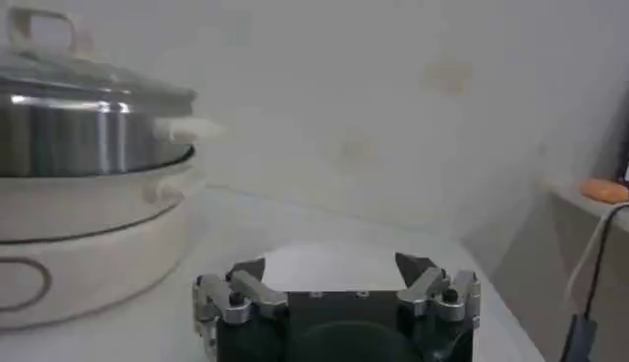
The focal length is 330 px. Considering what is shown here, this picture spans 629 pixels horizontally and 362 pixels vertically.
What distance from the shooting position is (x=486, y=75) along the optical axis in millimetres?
596

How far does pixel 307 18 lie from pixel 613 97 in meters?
0.574

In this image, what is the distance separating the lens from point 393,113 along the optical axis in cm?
63.5

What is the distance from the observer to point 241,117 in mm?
677

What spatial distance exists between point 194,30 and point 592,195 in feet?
2.567

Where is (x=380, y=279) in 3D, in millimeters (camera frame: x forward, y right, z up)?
(471, 90, -133)

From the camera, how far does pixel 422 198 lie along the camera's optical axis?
2.200ft

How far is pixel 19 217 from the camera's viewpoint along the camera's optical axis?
260 millimetres

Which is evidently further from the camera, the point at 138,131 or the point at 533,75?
the point at 533,75

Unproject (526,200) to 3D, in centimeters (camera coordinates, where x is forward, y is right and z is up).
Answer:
(64.2, 41.3, -2.5)

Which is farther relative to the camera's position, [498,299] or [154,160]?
[498,299]

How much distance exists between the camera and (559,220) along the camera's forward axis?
25.26 inches

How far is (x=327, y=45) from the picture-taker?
61.9cm

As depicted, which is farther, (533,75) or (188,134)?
(533,75)

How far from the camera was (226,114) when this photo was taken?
68.0 centimetres

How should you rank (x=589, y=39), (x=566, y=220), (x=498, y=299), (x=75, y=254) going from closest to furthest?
(x=75, y=254) → (x=498, y=299) → (x=589, y=39) → (x=566, y=220)

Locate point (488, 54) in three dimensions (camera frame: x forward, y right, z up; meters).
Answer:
(0.587, 0.310, 0.241)

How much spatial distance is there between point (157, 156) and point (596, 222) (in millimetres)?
773

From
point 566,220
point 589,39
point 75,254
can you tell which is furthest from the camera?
point 566,220

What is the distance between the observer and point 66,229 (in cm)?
28.3

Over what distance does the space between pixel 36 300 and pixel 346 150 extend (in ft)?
1.703

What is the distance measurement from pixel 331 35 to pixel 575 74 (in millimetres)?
445

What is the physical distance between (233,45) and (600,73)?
0.678m
